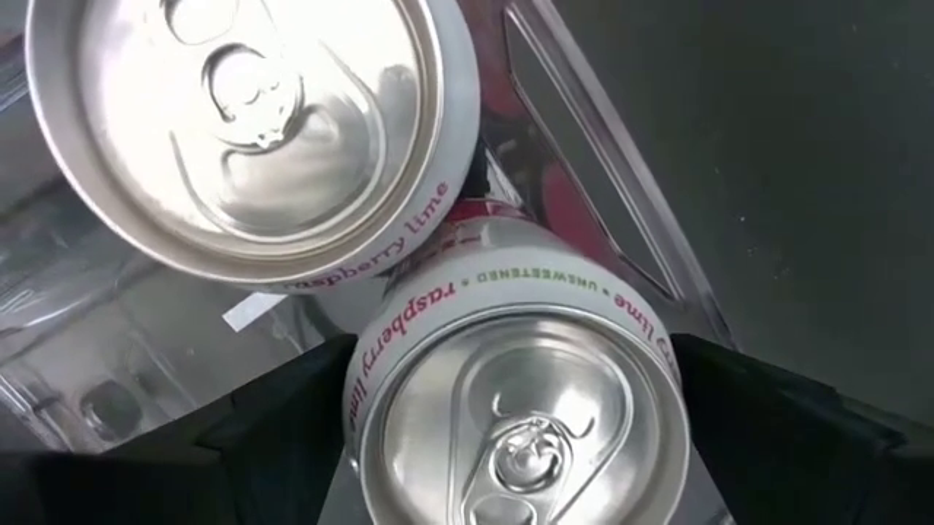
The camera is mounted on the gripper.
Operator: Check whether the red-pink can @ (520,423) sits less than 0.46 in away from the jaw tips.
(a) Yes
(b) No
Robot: b
